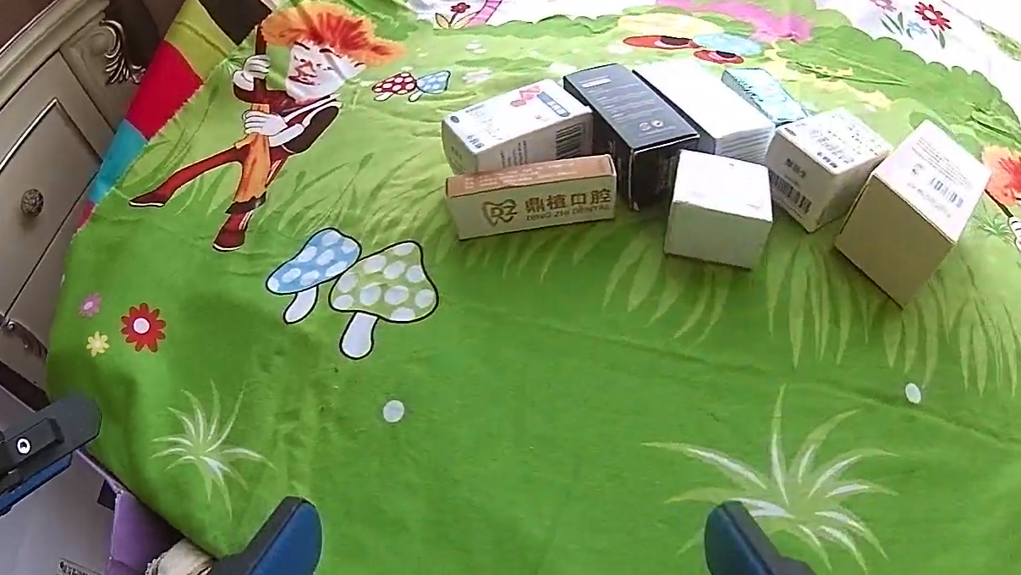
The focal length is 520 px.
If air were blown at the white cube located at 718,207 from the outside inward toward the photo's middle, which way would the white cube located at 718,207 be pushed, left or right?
left

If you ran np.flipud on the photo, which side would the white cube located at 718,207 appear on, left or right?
right

